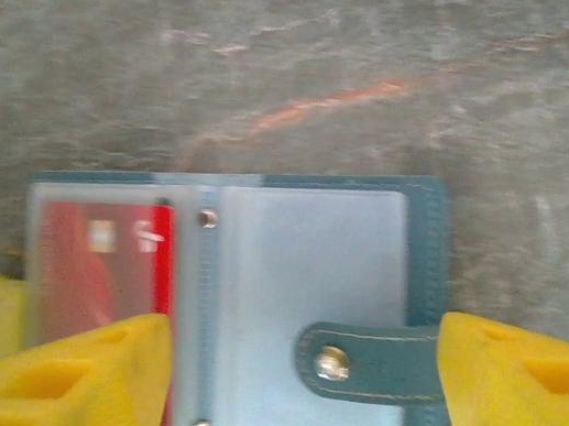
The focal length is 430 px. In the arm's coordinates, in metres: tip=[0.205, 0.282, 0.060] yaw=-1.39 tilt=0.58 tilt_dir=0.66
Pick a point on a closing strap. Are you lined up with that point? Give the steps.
Closing strap: at (376, 363)
Going straight down, the gripper lands at: (340, 294)
Offset right in the picture ≈ 0.012 m
Offset up in the picture ≈ -0.015 m
Picture right, in the arm's axes = (cos(yaw), sin(yaw)) = (cos(-1.39), sin(-1.39)) = (0.180, -0.984)
Picture up, in the arm's axes = (-sin(yaw), cos(yaw)) = (0.984, 0.180)
Move = offset right · picture right + offset up · picture up = 0.012 · (0.180, -0.984) + (-0.015) · (0.984, 0.180) = (-0.013, -0.015) m
New position = tip + move = (0.205, 0.282) + (-0.013, -0.015) = (0.192, 0.267) m
Length of the move = √((-0.013)² + (-0.015)²) = 0.01985 m
Lined up (within 0.02 m)? 0.01985 < 0.02, so yes
